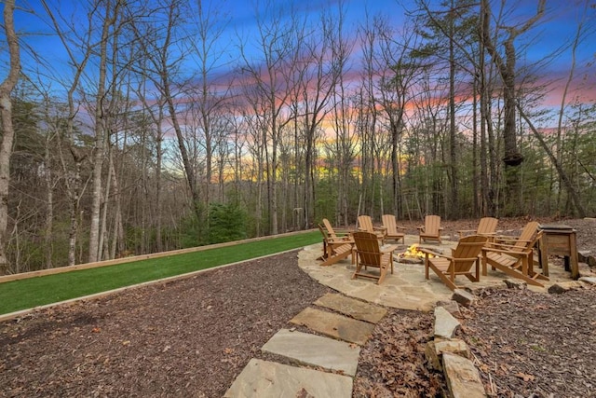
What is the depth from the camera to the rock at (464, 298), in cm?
311.7
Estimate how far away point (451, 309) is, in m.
2.863
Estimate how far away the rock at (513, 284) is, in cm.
363.1
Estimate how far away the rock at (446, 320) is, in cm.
233.4
